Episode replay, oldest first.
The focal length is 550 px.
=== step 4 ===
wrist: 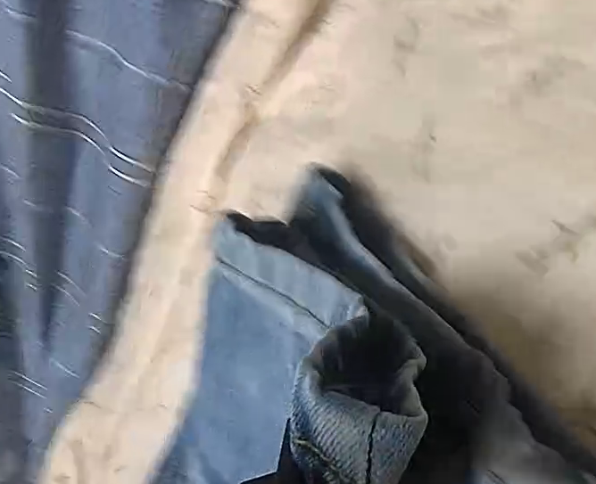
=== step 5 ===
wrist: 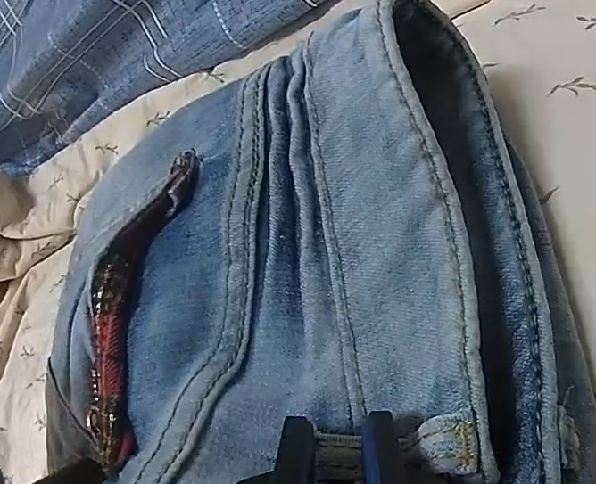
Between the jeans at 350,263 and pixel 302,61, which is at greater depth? pixel 302,61
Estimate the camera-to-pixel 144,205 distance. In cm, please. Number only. 19.0
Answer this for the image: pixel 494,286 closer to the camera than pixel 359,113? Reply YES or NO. YES
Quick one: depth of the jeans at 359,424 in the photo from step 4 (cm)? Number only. 9.8
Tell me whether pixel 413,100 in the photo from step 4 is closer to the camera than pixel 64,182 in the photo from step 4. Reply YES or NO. YES
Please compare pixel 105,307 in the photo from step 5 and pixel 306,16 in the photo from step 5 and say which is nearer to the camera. pixel 105,307 in the photo from step 5
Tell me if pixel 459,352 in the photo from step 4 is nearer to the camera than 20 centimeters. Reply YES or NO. YES
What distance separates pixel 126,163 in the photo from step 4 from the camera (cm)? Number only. 43.4
